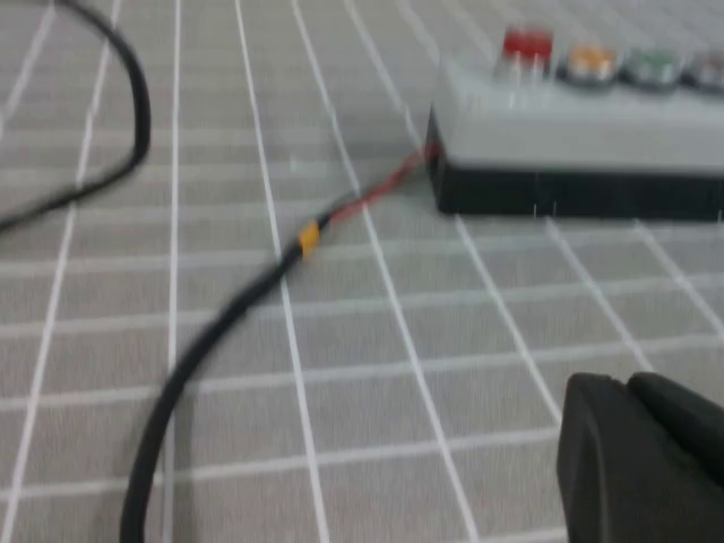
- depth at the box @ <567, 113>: 32.5 centimeters.
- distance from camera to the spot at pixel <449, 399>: 27.0 centimeters.
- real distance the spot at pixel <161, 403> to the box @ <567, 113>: 22.3 centimeters.
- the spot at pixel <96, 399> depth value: 25.9 centimeters.
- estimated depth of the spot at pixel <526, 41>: 33.5 centimeters.
